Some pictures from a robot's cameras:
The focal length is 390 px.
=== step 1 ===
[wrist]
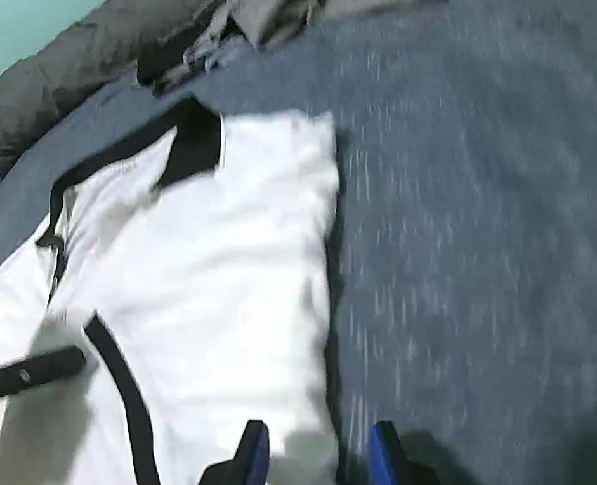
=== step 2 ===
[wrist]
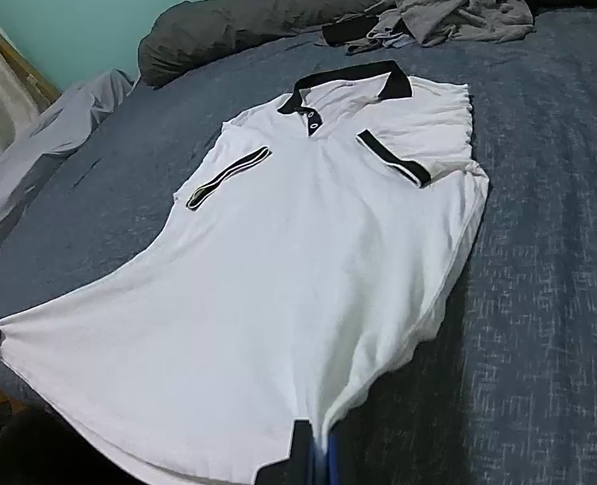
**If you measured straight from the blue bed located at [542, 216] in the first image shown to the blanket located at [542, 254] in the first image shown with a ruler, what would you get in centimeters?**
2.1 centimeters.

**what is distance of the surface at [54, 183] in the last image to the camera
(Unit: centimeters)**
116.4 centimeters.

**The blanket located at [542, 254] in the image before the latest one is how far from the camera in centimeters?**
13.5 centimeters.

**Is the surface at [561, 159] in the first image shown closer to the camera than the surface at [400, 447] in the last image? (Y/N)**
Y.

